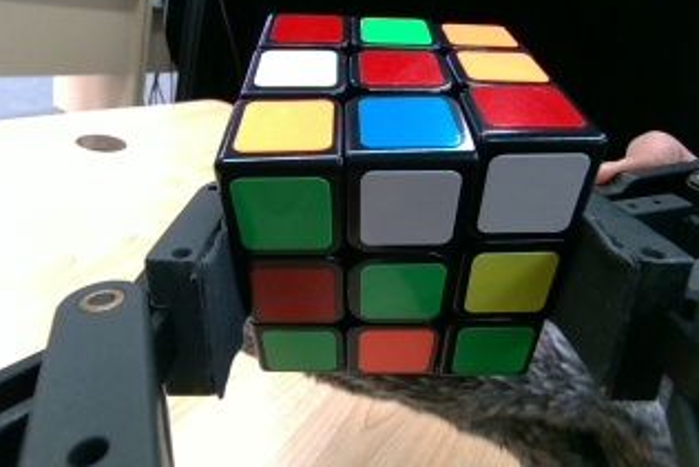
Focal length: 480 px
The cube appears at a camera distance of 7.6 centimeters.
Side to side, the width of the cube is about 5.9 centimeters.
